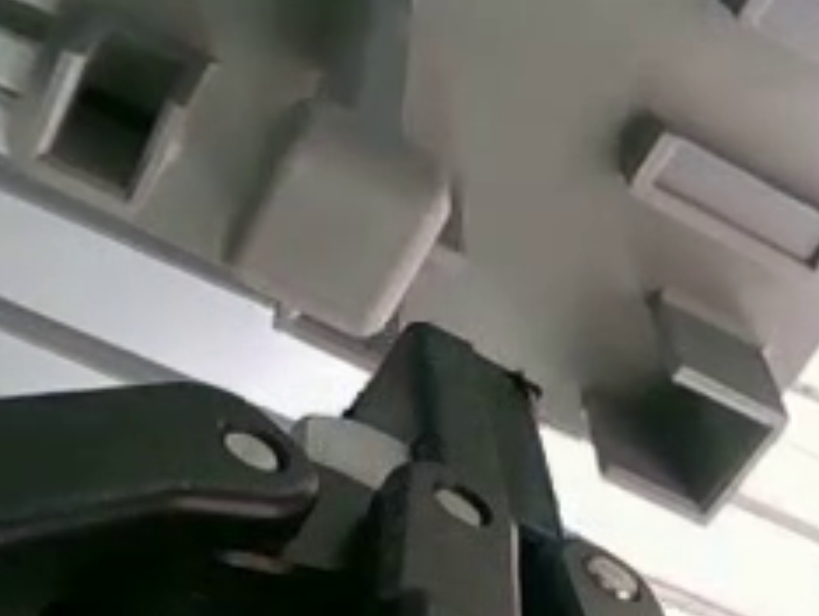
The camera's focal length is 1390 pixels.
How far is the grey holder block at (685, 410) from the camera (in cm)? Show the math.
Actual size ≈ 5.1 cm
Edge pixels: (632, 488), (740, 332)
Apparent size = √((740 - 632)² + (488 - 332)²) = 190 px
Distance from the camera = focal length · actual size / apparent size = 1390 · 5.1 / 190 = 37.3 cm
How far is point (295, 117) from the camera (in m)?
0.214
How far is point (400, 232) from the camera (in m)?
0.217
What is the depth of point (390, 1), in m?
0.297
